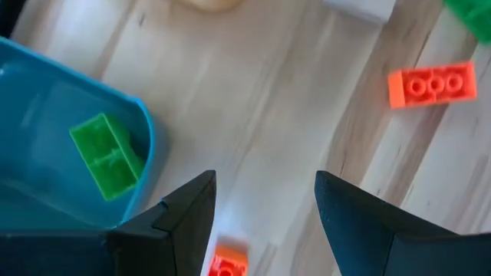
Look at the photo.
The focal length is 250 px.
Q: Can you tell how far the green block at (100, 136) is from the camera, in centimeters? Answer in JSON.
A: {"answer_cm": 20.3}
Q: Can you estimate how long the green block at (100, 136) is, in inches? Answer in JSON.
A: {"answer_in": 2.5}
